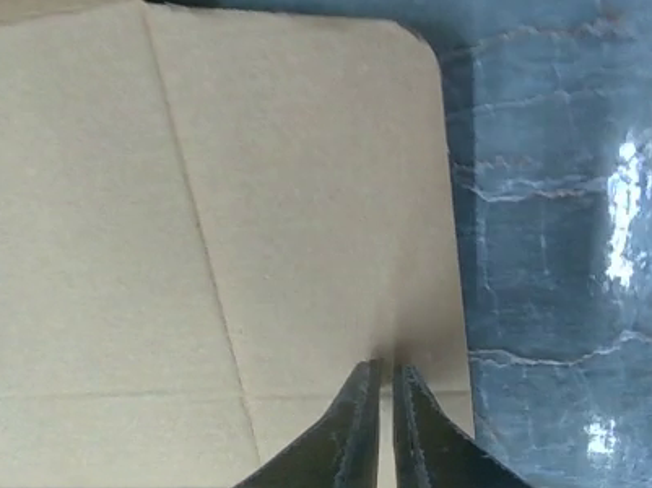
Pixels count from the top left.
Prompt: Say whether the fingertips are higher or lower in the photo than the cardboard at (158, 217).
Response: lower

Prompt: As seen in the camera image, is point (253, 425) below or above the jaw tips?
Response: below

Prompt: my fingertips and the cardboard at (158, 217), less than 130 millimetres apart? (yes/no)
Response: yes

